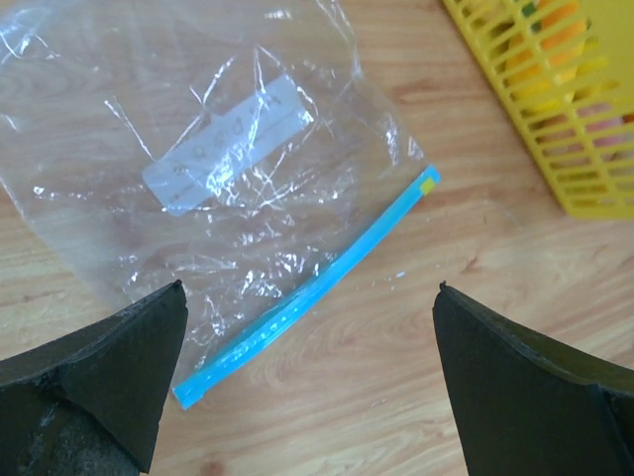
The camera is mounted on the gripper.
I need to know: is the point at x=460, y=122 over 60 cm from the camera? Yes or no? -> no
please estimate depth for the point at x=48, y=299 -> The depth is 25.1 cm.
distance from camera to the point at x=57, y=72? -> 26.3 cm from the camera.
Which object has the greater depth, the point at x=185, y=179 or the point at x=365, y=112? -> The point at x=365, y=112, by depth.
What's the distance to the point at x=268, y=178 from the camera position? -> It's roughly 31.2 cm from the lens.
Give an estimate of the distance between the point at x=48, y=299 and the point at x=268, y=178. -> Just about 16.1 cm.
